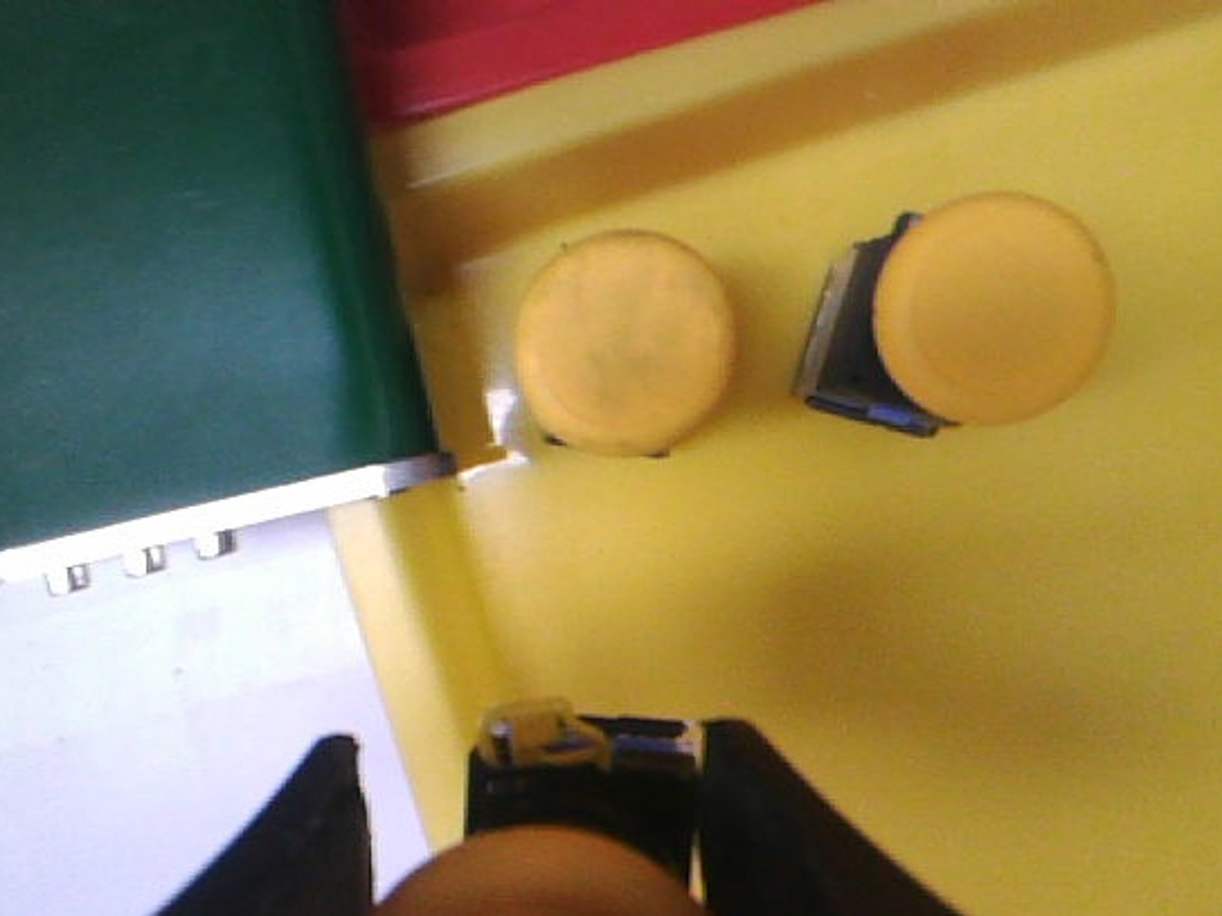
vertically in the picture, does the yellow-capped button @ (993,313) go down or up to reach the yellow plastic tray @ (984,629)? Down
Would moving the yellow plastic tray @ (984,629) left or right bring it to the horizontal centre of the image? Left
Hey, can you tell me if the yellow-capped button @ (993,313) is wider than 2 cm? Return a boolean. True
